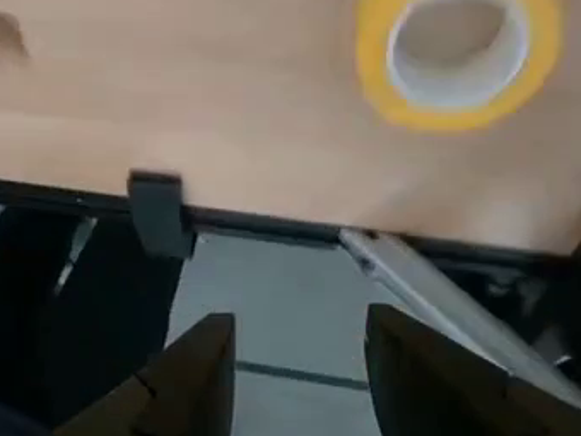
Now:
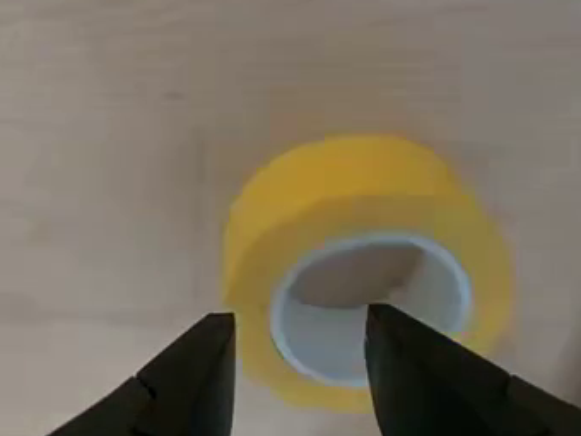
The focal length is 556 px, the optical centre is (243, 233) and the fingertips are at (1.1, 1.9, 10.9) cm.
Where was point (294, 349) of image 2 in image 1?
[406, 81]
